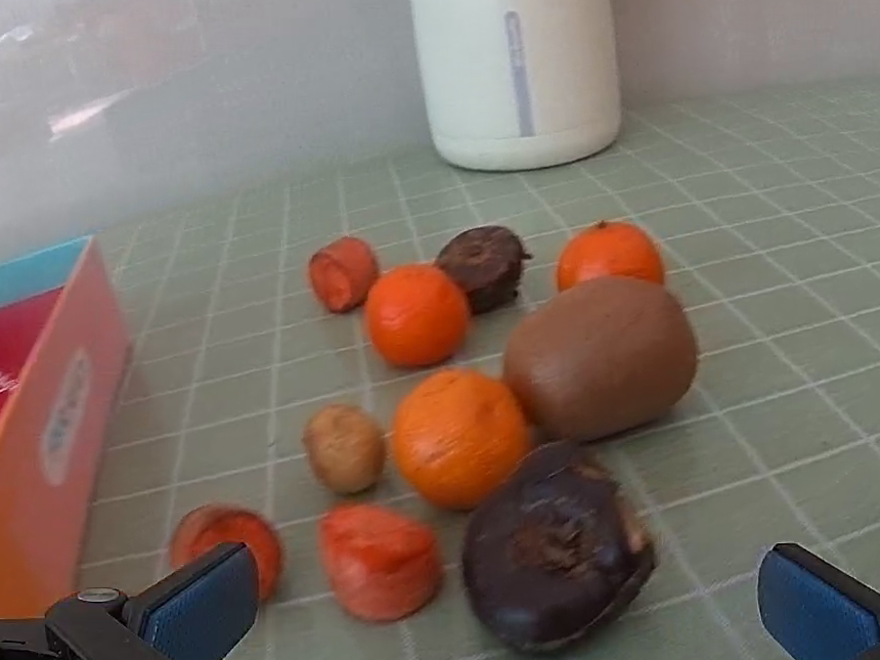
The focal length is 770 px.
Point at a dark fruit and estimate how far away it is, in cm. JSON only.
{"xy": [554, 556], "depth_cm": 16.7}
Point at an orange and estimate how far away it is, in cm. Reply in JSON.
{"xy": [457, 436], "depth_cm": 19.9}
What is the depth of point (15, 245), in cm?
51.4
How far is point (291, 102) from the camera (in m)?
0.520
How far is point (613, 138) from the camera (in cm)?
47.8
